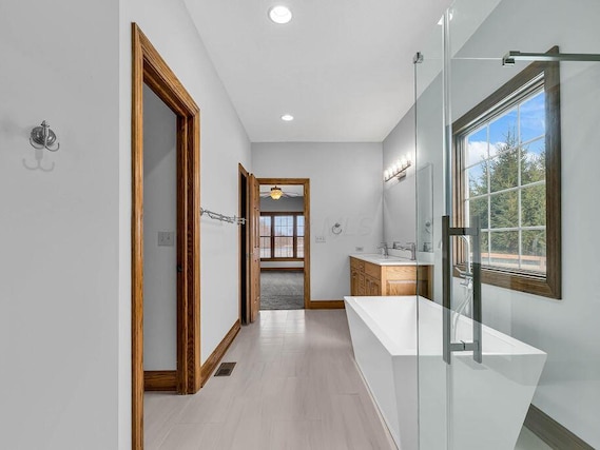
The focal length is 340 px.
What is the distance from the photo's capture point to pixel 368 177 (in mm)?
5574

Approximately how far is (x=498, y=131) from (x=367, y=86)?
9.00ft

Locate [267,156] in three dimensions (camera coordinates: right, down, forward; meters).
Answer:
(-0.53, -1.11, 5.54)

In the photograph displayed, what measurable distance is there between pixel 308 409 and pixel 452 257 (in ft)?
5.12

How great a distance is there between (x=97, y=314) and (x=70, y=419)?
13.7 inches

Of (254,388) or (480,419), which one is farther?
(254,388)

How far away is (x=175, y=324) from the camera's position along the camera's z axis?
247 centimetres

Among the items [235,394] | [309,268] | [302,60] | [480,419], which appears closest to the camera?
[480,419]

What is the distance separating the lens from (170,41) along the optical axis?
6.75 ft

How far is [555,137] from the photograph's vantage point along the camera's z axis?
914 millimetres

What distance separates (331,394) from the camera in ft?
7.89

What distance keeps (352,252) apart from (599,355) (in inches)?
183

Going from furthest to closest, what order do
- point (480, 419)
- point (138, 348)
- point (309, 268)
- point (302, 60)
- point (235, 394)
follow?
point (309, 268) > point (302, 60) > point (235, 394) > point (138, 348) > point (480, 419)

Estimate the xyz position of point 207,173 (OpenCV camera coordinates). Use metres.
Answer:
(-0.77, -0.43, 2.86)

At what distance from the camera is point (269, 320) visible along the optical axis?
4.67 m

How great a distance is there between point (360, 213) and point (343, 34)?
3.27m

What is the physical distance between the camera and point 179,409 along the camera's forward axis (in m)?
2.23

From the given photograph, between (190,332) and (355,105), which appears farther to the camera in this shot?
(355,105)

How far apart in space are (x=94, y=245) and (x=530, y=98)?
1535 millimetres

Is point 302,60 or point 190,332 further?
point 302,60

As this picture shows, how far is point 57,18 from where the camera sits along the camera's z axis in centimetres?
111

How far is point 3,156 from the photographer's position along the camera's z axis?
0.93m

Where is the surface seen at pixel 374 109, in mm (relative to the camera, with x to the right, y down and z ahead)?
(919, -1421, 4167)
